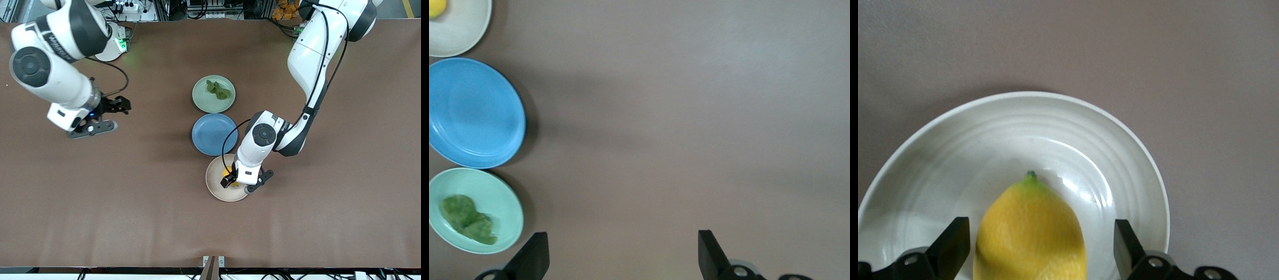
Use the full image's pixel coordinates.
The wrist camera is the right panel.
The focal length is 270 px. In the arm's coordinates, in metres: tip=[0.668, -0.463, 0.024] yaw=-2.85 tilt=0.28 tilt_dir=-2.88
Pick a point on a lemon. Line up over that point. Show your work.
Lemon: at (1030, 244)
Going straight down, the gripper lands at: (1042, 234)
Error right in the picture ≈ -0.013 m
Error up in the picture ≈ 0.010 m (measured parallel to the ground, though from here the point appears below the landing spot)
Picture right, in the arm's axes = (cos(yaw), sin(yaw)) = (cos(-2.85), sin(-2.85)) = (-0.958, -0.287)
Picture up, in the arm's axes = (-sin(yaw), cos(yaw)) = (0.287, -0.958)
Move = error right × picture right + error up × picture up = -0.013 × (-0.958, -0.287) + 0.010 × (0.287, -0.958) = (0.015, -0.006) m
Target = tip + move = (0.668, -0.463) + (0.015, -0.006) = (0.683, -0.469) m
Length of the move = √(0.015² + (-0.006)²) = 0.016 m
Lined up already (within 0.02 m)? 0.016 < 0.02, so yes
